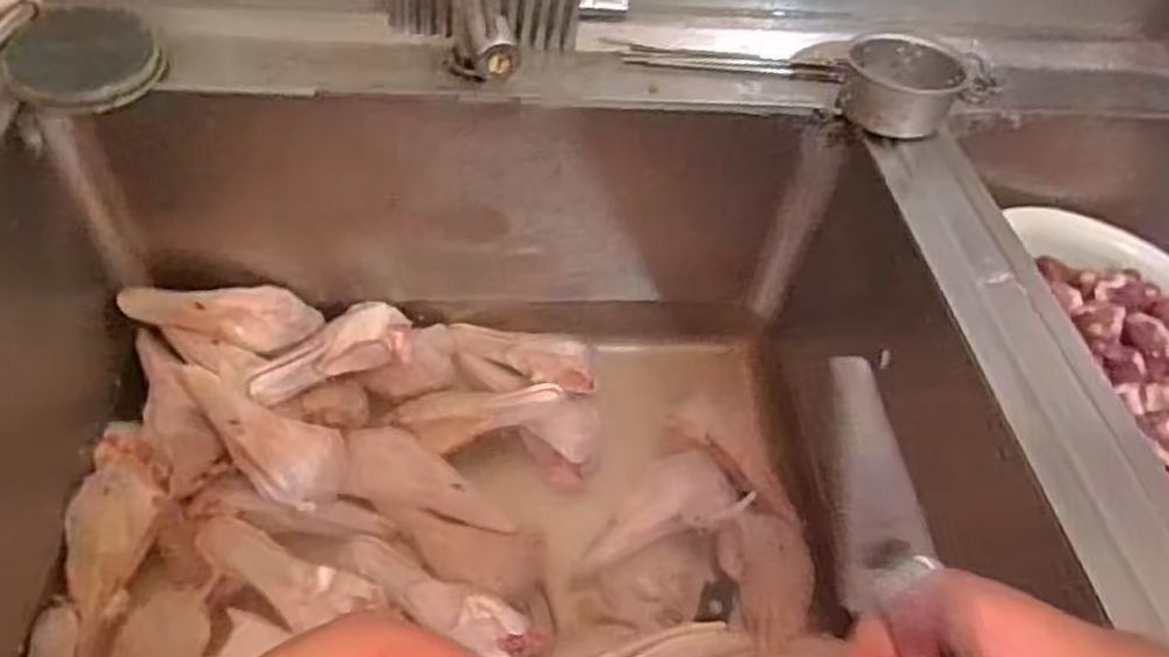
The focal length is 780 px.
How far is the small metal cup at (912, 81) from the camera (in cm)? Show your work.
Endpoints: (839, 88), (967, 88)
True size ~ 8.1 cm
Size in the image = 967 - 839 = 128 px
Depth = focal length * true size / size in the image = 780 * 8.1 / 128 = 49.4 cm
